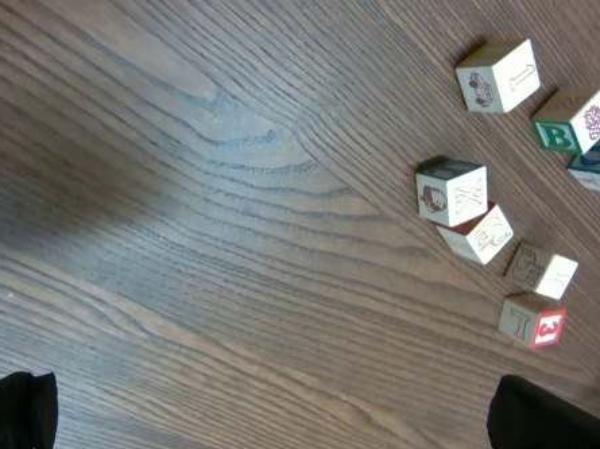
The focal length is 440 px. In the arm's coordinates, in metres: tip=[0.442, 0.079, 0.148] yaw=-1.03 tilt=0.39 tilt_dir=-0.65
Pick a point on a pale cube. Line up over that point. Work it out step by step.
Pale cube: pixel (499, 74)
Going straight down, the gripper lands at: (151, 220)
Offset right in the picture ≈ 0.197 m
Offset up in the picture ≈ 0.079 m
Picture right, in the arm's axes = (cos(yaw), sin(yaw)) = (cos(-1.03), sin(-1.03)) = (0.515, -0.857)
Picture up, in the arm's axes = (-sin(yaw), cos(yaw)) = (0.857, 0.515)
Move = offset right × picture right + offset up × picture up = 0.197 × (0.515, -0.857) + 0.079 × (0.857, 0.515) = (0.169, -0.128) m
Target = tip + move = (0.442, 0.079) + (0.169, -0.128) = (0.611, -0.049) m
Length of the move = √(0.169² + (-0.128)²) = 0.212 m
Lined up before moving (within 0.02 m)? 0.212 ≥ 0.02, so no
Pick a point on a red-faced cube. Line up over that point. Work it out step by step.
Red-faced cube: pixel (534, 314)
Going straight down, the gripper lands at: (151, 220)
Offset right in the picture ≈ 0.277 m
Offset up in the picture ≈ -0.090 m
Picture right, in the arm's axes = (cos(yaw), sin(yaw)) = (cos(-1.03), sin(-1.03)) = (0.515, -0.857)
Picture up, in the arm's axes = (-sin(yaw), cos(yaw)) = (0.857, 0.515)
Move = offset right × picture right + offset up × picture up = 0.277 × (0.515, -0.857) + (-0.090) × (0.857, 0.515) = (0.066, -0.284) m
Target = tip + move = (0.442, 0.079) + (0.066, -0.284) = (0.508, -0.205) m
Length of the move = √(0.066² + (-0.284)²) = 0.292 m
Lined up before moving (within 0.02 m)? 0.292 ≥ 0.02, so no
